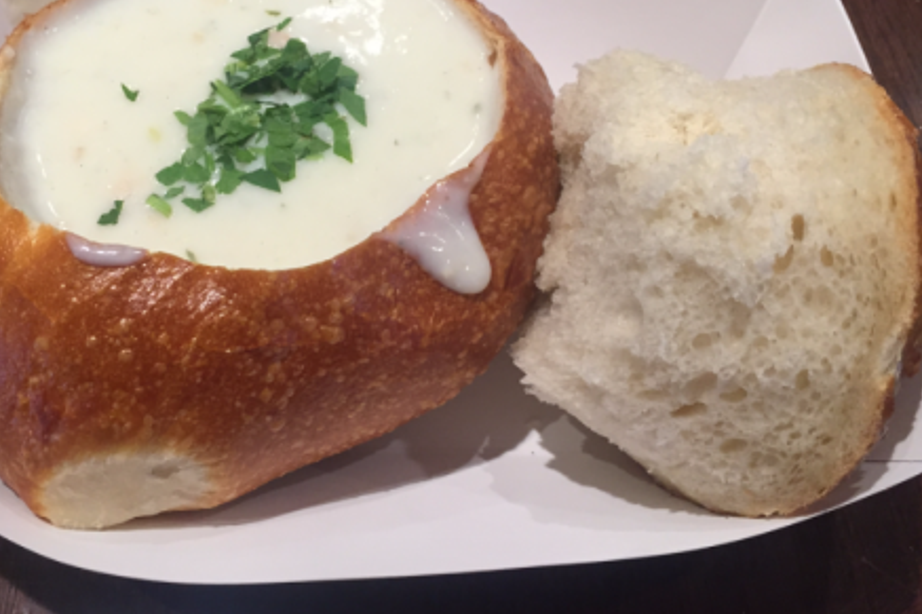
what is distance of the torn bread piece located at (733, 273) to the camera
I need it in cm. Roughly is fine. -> The torn bread piece located at (733, 273) is at a depth of 20 centimetres.
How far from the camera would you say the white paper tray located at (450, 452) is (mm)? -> The camera sees the white paper tray located at (450, 452) at a depth of 239 millimetres.
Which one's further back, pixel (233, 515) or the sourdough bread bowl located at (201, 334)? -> Ranking pixel (233, 515) and the sourdough bread bowl located at (201, 334) by depth, the farther comes out as pixel (233, 515).
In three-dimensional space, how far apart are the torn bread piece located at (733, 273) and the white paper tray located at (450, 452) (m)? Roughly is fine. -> The actual distance between the torn bread piece located at (733, 273) and the white paper tray located at (450, 452) is close to 0.08 metres.
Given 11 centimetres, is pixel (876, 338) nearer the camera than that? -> No
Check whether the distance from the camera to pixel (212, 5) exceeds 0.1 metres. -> Yes
